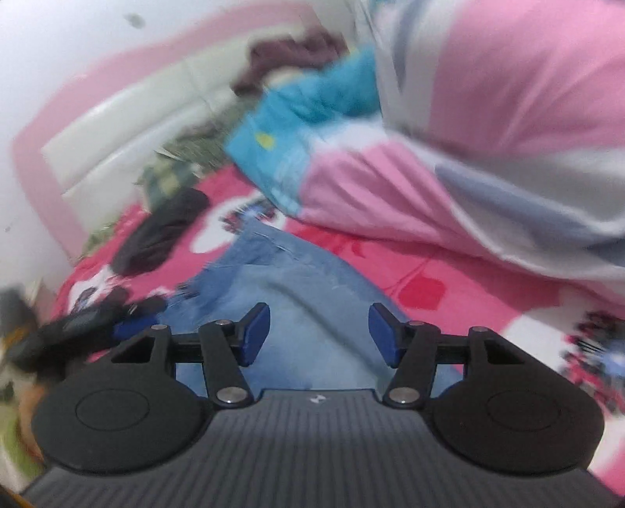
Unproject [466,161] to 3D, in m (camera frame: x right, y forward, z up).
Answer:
(0.135, 0.238, 0.078)

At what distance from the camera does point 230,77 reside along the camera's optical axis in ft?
3.241

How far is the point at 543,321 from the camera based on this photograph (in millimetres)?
206

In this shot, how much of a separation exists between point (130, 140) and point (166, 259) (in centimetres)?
61.2

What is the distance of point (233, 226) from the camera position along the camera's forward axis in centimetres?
55.0

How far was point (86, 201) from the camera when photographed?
77.8cm

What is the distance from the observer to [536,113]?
0.139 meters

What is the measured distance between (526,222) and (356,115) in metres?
0.461

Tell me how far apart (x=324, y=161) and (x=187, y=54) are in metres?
0.950

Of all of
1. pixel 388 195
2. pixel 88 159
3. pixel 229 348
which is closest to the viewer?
pixel 229 348

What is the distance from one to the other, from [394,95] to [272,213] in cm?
30.7

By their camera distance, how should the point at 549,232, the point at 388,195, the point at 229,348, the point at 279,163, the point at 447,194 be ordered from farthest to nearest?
the point at 279,163, the point at 388,195, the point at 447,194, the point at 549,232, the point at 229,348

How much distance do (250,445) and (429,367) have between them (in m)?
0.049

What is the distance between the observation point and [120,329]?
0.639 ft

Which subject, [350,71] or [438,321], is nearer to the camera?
[438,321]

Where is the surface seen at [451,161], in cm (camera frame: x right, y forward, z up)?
(12.5, 25.1, 8.0)

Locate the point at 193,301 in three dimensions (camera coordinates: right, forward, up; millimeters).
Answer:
(-178, 376, -78)

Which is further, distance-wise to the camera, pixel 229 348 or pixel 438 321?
pixel 438 321

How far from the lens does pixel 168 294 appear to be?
1.452 feet

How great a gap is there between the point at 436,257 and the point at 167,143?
96.6 centimetres

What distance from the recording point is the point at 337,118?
570 mm

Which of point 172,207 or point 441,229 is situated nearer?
point 441,229

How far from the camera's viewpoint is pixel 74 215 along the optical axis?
2.487 feet
